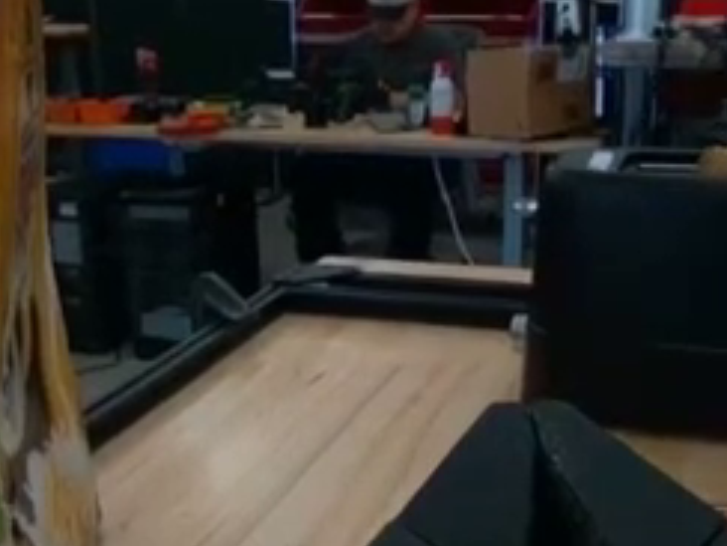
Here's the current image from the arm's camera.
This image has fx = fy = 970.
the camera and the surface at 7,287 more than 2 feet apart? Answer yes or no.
no
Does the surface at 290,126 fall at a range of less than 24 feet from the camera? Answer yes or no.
yes
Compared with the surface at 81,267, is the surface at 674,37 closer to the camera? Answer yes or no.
yes
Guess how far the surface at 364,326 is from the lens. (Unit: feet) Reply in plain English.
That's 2.6 feet.
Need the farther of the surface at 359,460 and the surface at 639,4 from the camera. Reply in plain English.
It's the surface at 639,4.
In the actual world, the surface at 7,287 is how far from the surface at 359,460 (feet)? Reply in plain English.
I get 0.9 feet.
